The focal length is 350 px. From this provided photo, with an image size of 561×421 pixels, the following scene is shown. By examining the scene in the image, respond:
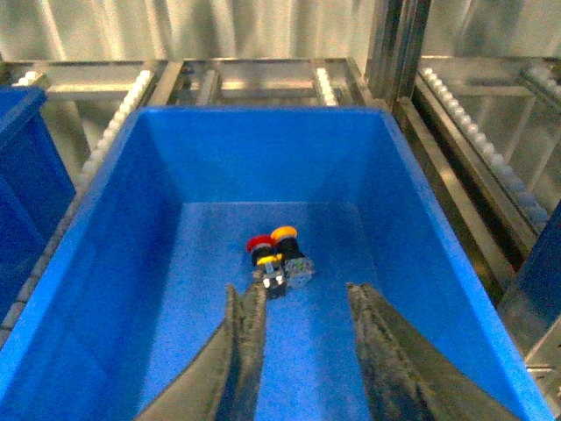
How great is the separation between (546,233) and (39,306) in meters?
0.400

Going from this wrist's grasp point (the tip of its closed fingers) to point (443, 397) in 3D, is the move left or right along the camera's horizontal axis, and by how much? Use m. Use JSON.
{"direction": "right", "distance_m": 0.020}

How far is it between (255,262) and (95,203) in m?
0.202

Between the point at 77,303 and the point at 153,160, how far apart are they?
0.254 meters

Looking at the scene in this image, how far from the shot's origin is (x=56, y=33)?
0.975 metres

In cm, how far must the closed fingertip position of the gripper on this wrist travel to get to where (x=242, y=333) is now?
3.0

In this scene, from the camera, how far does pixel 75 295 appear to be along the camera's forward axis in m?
0.287

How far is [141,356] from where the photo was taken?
1.240 feet

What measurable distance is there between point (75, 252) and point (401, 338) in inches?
11.64

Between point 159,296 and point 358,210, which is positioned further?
point 358,210

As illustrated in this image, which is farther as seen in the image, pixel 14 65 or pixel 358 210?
pixel 14 65

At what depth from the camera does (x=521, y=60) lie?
96.2cm

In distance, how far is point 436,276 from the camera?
0.308 meters

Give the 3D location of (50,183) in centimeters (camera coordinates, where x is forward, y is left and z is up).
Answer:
(51.4, 34.3, 4.6)

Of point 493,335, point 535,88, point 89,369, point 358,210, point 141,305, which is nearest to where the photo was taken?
point 493,335

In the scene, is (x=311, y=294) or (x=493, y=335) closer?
(x=493, y=335)

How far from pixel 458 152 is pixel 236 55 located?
694mm

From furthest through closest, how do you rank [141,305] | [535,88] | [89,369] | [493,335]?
1. [535,88]
2. [141,305]
3. [89,369]
4. [493,335]

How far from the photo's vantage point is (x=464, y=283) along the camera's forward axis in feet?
0.884

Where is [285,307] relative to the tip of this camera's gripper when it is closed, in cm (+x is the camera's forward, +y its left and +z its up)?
(33.0, 0.2, -9.2)

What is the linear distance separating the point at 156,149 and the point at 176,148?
0.028m

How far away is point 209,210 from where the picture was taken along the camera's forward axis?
570 mm

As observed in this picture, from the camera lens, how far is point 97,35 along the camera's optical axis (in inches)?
38.74

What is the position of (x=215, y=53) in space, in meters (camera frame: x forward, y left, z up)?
(1.031, 0.195, 0.477)

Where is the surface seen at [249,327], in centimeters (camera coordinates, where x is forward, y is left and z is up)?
(7.7, 0.7, -2.5)

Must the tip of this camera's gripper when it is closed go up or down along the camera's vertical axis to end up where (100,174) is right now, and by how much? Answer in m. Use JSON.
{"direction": "up", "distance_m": 0.065}

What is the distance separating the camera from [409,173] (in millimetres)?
376
